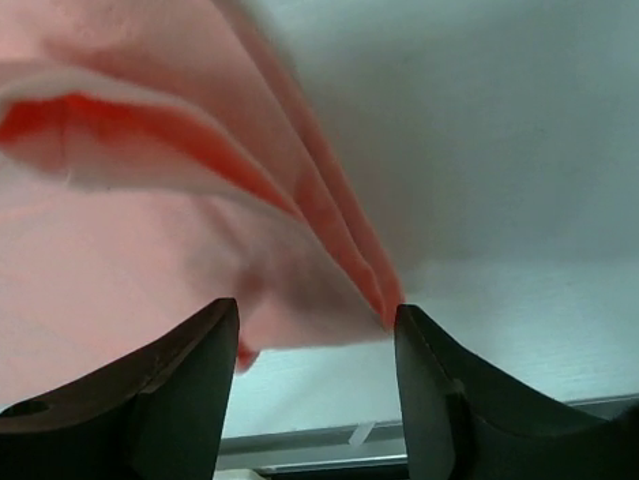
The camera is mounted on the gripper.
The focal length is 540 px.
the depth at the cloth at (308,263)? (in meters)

Roughly 0.16 m

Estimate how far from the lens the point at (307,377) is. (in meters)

Roughly 0.23 m

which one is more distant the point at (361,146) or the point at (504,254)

The point at (504,254)

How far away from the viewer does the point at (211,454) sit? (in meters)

Roughly 0.12 m

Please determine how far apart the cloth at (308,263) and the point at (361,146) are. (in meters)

Roughly 0.04 m

